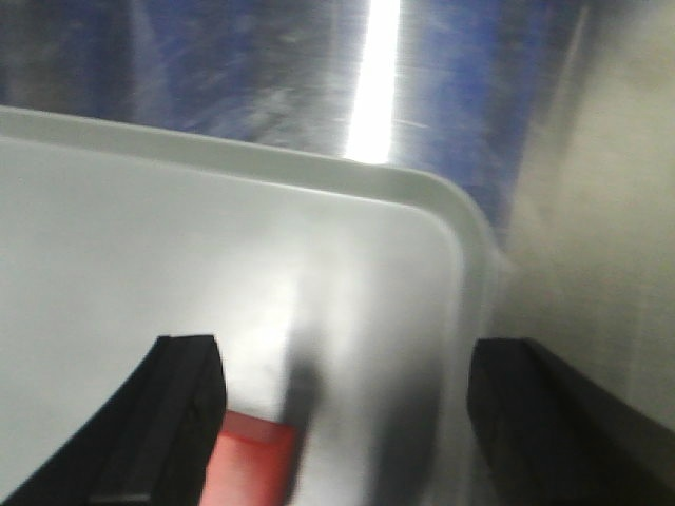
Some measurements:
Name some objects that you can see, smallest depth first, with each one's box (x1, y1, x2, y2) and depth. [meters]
1. red block: [199, 411, 295, 506]; 0.162 m
2. gray plastic tray: [0, 108, 494, 506]; 0.199 m

